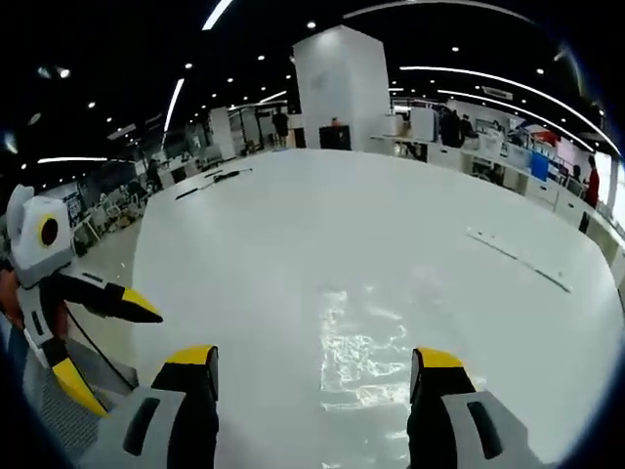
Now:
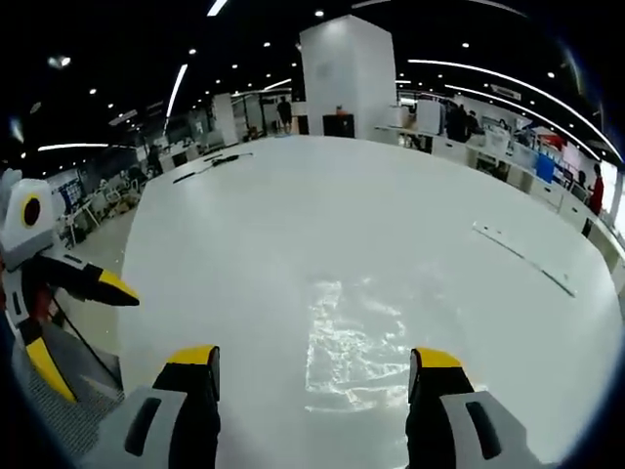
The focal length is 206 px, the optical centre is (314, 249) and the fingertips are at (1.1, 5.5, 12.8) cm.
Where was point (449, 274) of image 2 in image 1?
[445, 279]
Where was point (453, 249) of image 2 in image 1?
[448, 256]
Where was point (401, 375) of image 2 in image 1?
[405, 373]
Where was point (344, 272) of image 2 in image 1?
[347, 282]
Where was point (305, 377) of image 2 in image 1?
[319, 378]
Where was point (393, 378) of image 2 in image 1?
[397, 375]
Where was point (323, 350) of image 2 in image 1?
[333, 353]
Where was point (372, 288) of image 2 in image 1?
[374, 295]
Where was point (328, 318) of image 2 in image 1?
[336, 324]
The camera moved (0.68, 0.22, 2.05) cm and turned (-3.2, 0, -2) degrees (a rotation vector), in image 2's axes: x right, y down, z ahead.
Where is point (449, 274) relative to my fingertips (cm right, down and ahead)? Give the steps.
Match in image 1: (445, 279)
Lens distortion: too large to triangulate
Depth: about 23.1 cm
Right of the camera: about 18.1 cm
Down from the camera: about 3.3 cm
From the fingertips = (right, down, depth) - fingertips = (18.1, 3.3, 23.1) - (1.1, 5.5, 12.8) = (17.0, -2.2, 10.3) cm
Between the fingers? no
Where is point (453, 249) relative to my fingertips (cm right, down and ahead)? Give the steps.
Match in image 1: (448, 256)
Lens distortion: too large to triangulate
Depth: about 26.7 cm
Right of the camera: about 21.6 cm
Down from the camera: about 0.0 cm
From the fingertips = (right, down, depth) - fingertips = (21.6, 0.0, 26.7) - (1.1, 5.5, 12.8) = (20.5, -5.5, 13.9) cm
Between the fingers? no
